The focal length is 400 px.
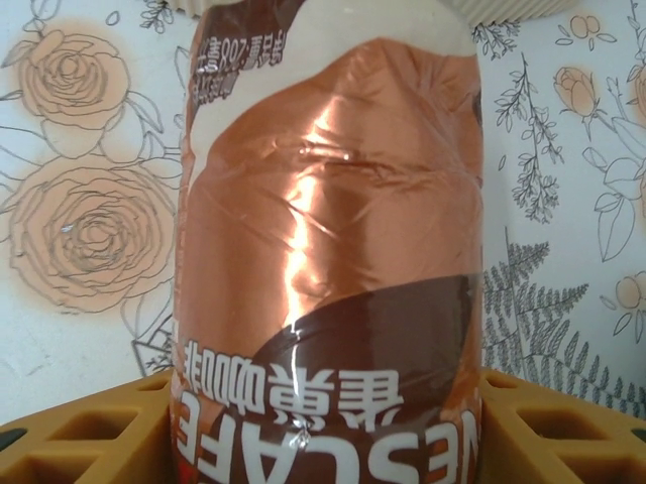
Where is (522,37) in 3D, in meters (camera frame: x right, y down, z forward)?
(0.070, -0.071, 0.138)

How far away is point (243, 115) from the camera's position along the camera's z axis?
0.196 ft

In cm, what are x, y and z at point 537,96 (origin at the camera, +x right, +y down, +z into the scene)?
(7.4, -5.0, 13.6)

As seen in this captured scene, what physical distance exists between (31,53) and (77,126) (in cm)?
2.2

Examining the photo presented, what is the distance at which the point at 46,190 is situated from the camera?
98 mm

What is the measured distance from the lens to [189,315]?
6.4 centimetres

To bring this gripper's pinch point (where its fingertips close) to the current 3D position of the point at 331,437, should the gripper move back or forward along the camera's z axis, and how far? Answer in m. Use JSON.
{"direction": "back", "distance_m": 0.039}

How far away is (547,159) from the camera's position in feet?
0.437

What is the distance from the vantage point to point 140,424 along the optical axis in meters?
0.066

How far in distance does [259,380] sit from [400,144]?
40 mm

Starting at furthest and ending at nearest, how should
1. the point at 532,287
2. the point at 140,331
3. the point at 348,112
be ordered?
the point at 532,287, the point at 140,331, the point at 348,112

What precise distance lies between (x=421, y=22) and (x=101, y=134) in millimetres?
84

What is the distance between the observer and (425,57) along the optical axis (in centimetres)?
6.2

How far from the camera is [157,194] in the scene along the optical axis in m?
0.104

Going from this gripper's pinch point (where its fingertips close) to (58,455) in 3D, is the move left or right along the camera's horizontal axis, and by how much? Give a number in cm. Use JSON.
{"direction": "left", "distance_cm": 4.0}

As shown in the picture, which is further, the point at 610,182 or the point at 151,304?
the point at 610,182

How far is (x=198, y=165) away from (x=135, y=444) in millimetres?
44

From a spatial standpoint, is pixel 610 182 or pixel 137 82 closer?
pixel 137 82

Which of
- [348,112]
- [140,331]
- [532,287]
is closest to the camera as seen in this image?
[348,112]

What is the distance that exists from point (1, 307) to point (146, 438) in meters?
0.058

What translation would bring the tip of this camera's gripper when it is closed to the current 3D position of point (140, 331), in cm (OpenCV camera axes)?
(-4.6, -1.2, 0.5)

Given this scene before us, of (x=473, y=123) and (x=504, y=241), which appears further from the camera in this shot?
(x=504, y=241)

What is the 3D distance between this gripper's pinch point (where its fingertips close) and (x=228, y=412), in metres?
0.039

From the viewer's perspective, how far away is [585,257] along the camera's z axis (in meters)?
0.131

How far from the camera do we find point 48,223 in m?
0.097

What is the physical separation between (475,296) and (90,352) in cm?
8.8

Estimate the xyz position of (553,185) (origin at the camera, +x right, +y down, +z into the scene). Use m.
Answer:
(0.077, -0.019, 0.132)
